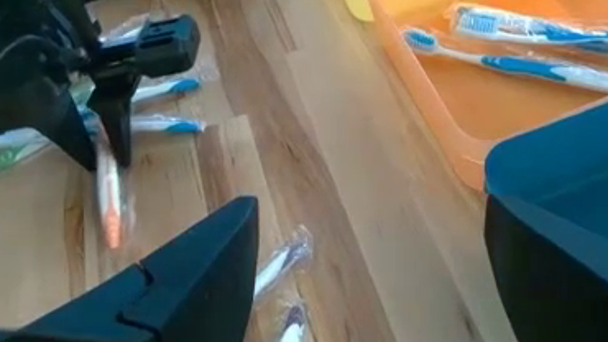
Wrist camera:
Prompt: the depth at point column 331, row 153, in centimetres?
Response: 37 centimetres

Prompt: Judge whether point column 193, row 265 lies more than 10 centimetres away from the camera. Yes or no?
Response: no

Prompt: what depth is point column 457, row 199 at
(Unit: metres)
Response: 0.33 metres

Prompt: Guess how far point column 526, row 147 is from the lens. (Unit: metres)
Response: 0.28 metres

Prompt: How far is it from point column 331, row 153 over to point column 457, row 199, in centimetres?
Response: 9 centimetres

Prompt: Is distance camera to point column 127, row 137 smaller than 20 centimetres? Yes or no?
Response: no

